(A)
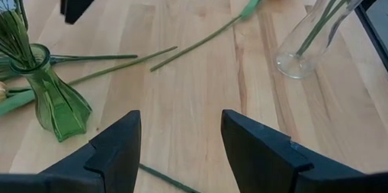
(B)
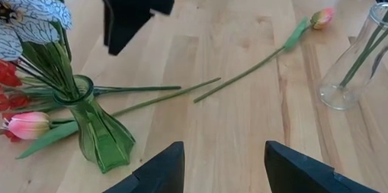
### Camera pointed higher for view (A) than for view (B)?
no

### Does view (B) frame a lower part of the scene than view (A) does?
no

